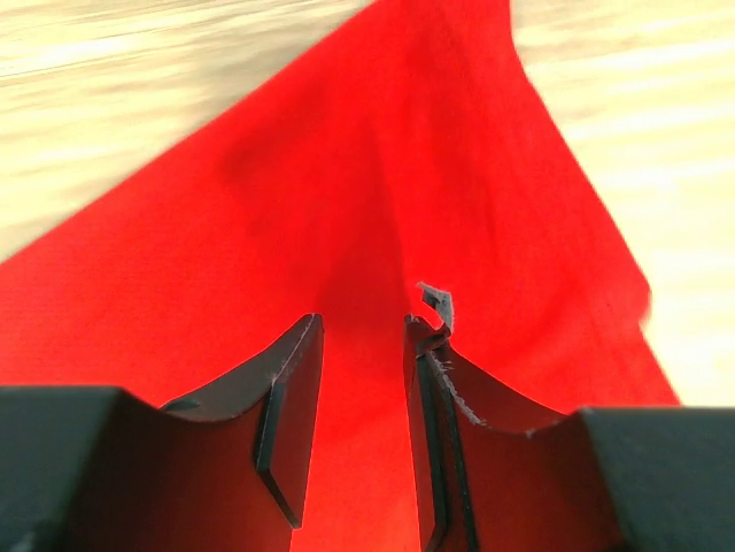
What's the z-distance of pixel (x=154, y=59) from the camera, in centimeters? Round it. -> 14 cm
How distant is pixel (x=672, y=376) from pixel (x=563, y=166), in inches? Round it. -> 4 in
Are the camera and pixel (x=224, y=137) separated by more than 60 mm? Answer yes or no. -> Yes
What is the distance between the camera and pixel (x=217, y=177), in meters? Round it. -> 0.15 m
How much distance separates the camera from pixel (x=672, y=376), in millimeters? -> 164 mm
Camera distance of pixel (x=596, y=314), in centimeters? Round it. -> 16 cm
